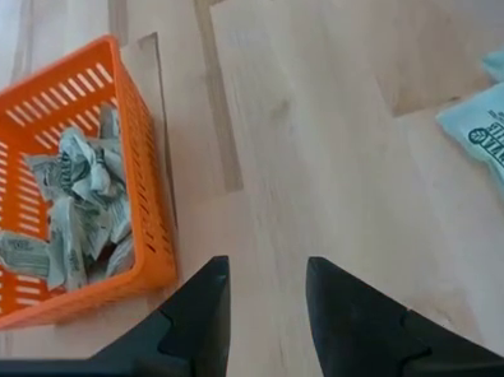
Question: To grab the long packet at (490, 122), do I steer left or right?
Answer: right

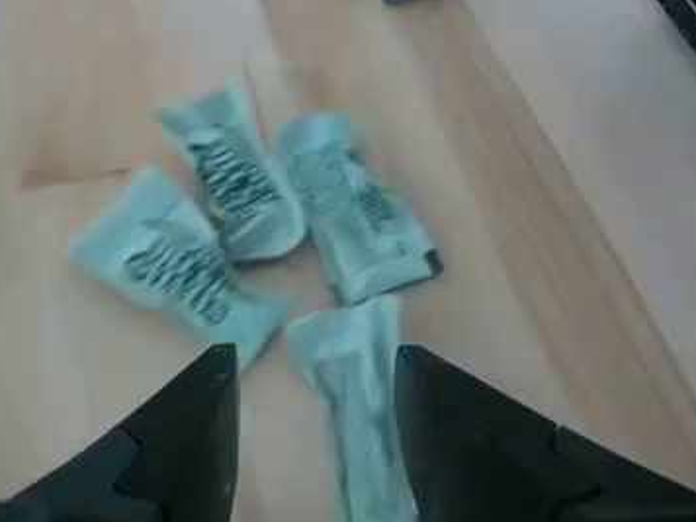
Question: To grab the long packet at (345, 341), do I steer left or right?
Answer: right

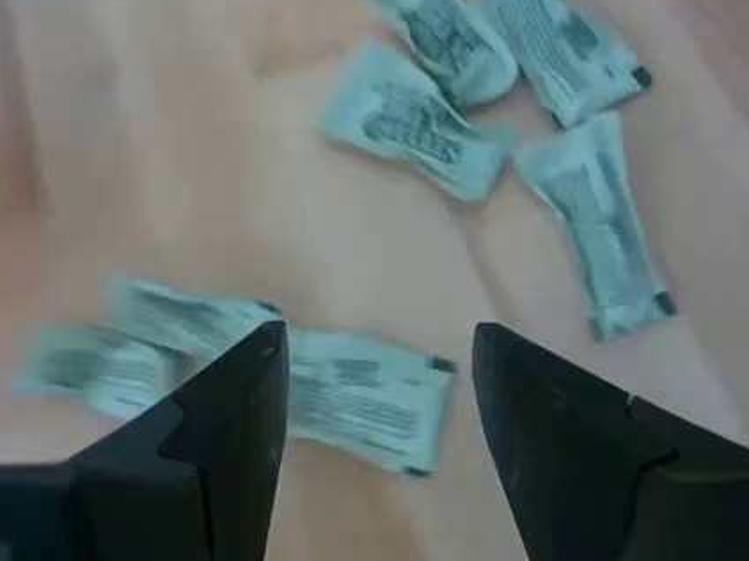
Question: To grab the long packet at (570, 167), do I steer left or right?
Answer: right

